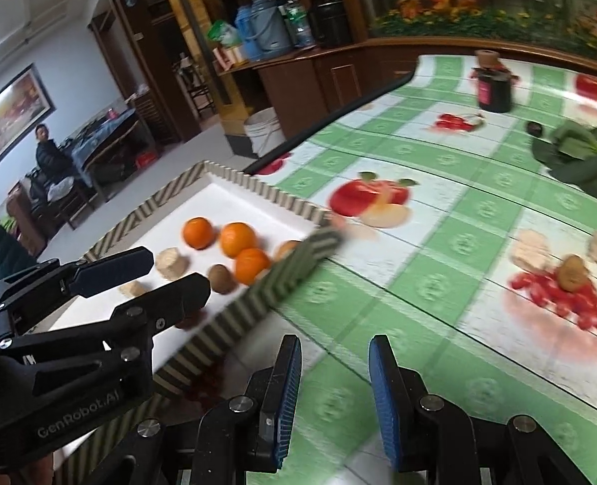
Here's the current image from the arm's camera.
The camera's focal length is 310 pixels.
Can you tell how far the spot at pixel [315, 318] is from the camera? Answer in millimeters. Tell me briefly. The range from the camera to the spot at pixel [315, 318] is 214 mm.
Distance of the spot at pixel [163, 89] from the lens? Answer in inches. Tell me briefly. From where the picture was taken, the spot at pixel [163, 89] is about 123 in away.
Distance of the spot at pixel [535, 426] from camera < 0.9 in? No
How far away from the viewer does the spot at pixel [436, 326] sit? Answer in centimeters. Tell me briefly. The spot at pixel [436, 326] sits 18 cm from the camera.
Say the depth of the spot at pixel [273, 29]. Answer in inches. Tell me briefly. The spot at pixel [273, 29] sits 51 in from the camera.
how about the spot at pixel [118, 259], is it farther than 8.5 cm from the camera Yes
